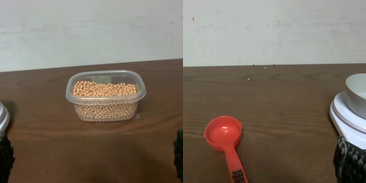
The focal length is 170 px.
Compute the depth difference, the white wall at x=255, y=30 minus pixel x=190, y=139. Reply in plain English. From the camera, the white wall at x=255, y=30 is more distant than pixel x=190, y=139 by 0.252 m.
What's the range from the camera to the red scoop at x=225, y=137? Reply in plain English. From the viewpoint of this photo, the red scoop at x=225, y=137 is 0.292 m away.
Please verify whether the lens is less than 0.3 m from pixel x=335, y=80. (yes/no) No
